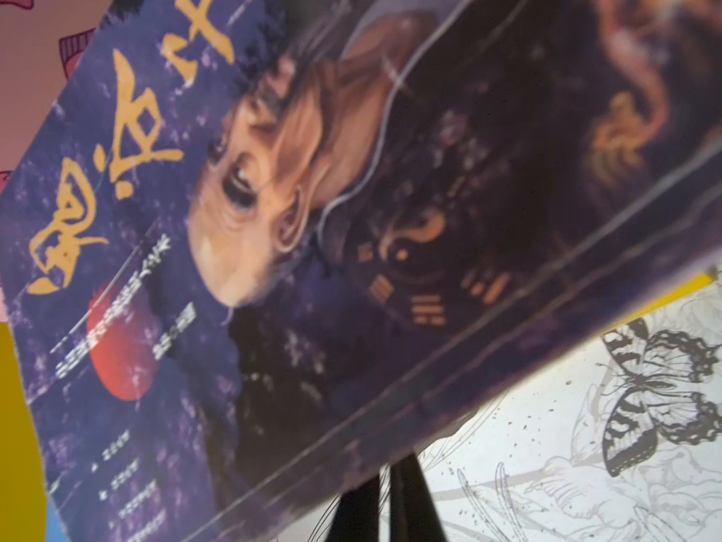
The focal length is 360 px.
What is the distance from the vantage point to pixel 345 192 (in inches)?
2.78

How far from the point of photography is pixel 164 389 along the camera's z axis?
0.105m

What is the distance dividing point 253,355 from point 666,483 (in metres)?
0.219

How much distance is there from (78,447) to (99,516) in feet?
0.073

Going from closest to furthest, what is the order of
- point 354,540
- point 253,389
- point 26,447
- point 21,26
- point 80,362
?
point 354,540 < point 253,389 < point 80,362 < point 21,26 < point 26,447

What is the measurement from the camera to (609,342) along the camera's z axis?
0.201 m

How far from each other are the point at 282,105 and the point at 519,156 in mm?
51

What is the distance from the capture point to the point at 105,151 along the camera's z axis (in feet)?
0.371

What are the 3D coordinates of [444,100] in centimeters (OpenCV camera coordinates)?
(1.4, -2.7, 5.9)

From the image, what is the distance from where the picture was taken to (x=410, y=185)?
63mm

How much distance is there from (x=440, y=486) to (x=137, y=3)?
0.944 feet

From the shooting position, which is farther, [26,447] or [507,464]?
[26,447]

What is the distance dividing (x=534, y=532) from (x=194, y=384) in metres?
0.222

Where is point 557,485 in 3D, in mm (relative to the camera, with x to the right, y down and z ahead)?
(115, 116, 211)

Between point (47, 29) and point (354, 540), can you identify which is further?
point (47, 29)

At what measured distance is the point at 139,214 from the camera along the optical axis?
4.21 inches

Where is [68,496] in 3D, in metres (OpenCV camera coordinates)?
(-0.099, 0.071, 0.133)

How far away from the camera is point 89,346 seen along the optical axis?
12.5 centimetres

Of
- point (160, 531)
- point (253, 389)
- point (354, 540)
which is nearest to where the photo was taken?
point (354, 540)

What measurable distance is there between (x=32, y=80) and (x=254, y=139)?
0.356 meters

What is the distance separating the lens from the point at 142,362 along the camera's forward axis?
11.0 centimetres

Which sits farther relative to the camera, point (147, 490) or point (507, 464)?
point (507, 464)

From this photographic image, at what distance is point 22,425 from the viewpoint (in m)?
0.338
